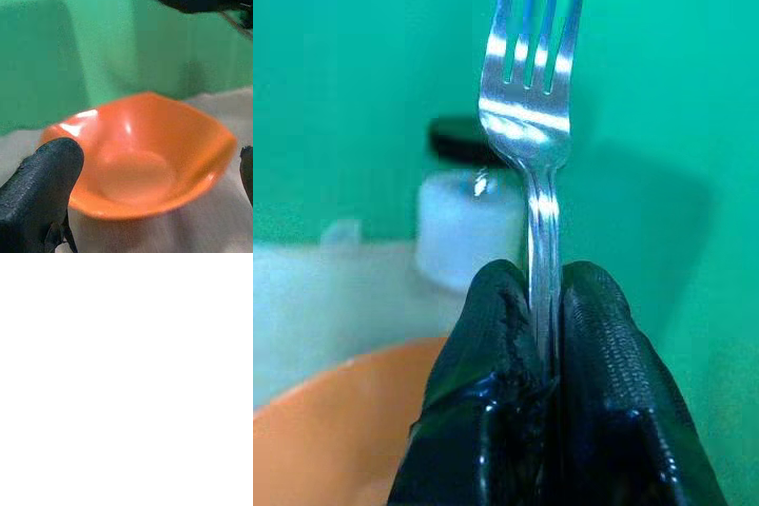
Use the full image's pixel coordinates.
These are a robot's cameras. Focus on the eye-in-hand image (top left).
What's the camera's distance to the bowl near column 138, row 161?
About 30.9 cm
How far off is pixel column 204, row 64 from whoever took this picture?
About 40.1 cm
farther from camera: pixel column 161, row 117 than pixel column 204, row 32?
Nope
Which would the camera see as farther away: pixel column 138, row 70 or pixel column 163, row 180?
Pixel column 138, row 70
How far off is pixel column 218, row 87 from whoever took this picture?
About 42.7 cm
